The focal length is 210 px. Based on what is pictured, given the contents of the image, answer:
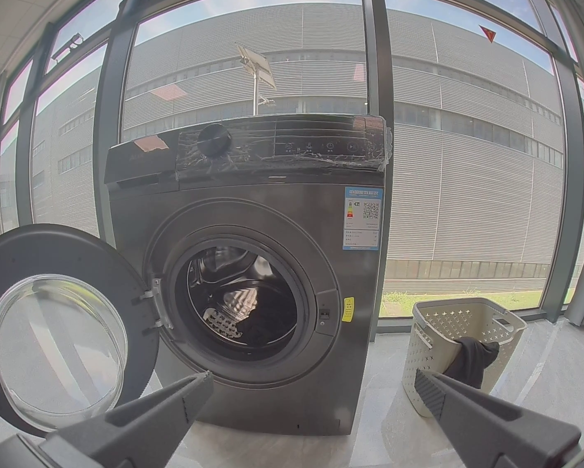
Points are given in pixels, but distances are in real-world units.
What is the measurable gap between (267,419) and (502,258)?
1444 millimetres

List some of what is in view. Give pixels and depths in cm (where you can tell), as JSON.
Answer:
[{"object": "grey washing machine", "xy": [260, 213], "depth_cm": 38.9}, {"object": "black garment", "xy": [473, 361], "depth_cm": 37.7}, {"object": "cream laundry basket", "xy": [430, 325], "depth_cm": 51.1}, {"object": "drum", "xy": [239, 305]}]

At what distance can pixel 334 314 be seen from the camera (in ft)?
1.326

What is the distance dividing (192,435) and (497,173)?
1.779 m

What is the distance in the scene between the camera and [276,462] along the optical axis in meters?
0.403

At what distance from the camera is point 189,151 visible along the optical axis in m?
0.376

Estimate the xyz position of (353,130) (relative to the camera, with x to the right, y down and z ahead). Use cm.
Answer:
(10.1, -17.7, 34.2)

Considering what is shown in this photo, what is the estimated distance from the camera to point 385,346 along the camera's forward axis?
916 millimetres

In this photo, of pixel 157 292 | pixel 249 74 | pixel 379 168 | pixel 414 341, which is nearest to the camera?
pixel 379 168

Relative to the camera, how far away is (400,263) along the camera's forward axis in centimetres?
99.2

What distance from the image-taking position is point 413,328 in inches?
24.17

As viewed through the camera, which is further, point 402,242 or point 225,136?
point 402,242

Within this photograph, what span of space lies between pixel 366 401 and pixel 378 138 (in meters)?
0.827

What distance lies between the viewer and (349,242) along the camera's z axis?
37.4 cm

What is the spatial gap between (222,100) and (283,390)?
4.094 feet

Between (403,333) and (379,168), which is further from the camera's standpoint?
(403,333)

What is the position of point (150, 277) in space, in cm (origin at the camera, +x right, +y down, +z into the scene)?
(-33.2, 9.2, 44.7)

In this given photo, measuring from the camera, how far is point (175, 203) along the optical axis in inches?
15.79
